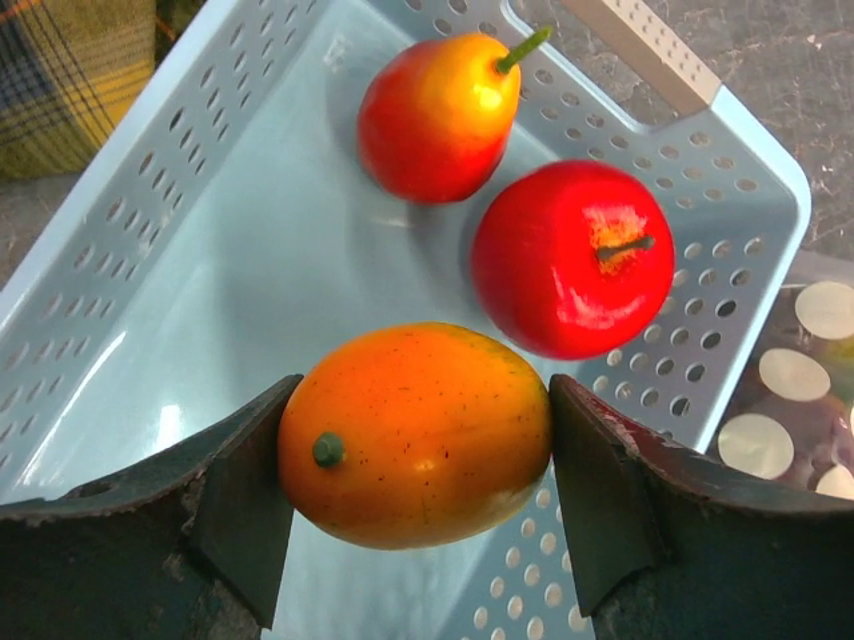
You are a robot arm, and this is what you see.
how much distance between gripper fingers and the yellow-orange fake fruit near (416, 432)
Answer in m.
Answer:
Something like 0.045 m.
